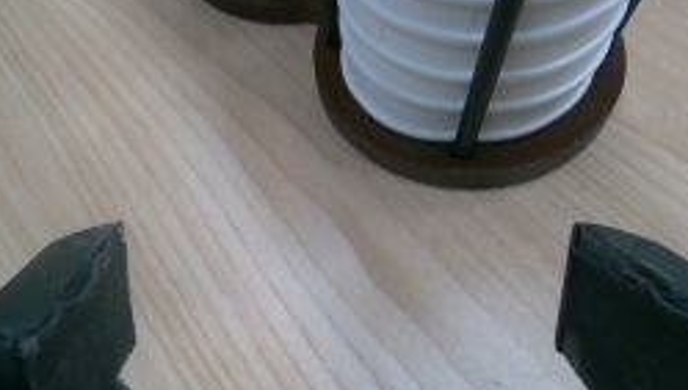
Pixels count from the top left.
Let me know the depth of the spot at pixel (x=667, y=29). 24 centimeters
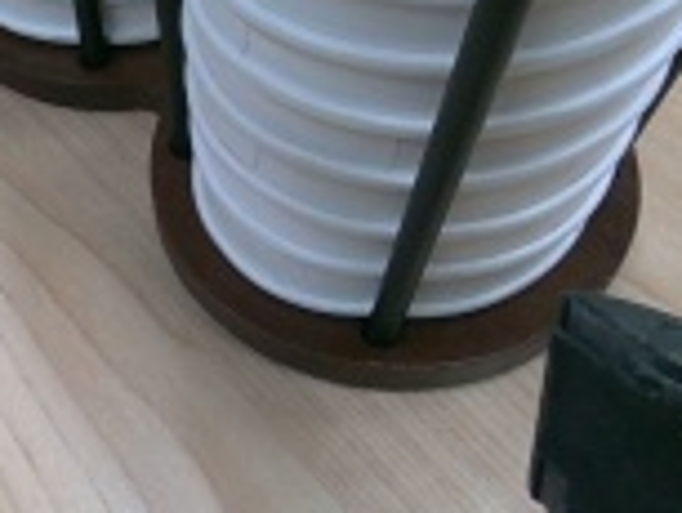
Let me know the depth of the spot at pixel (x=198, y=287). 21 centimeters
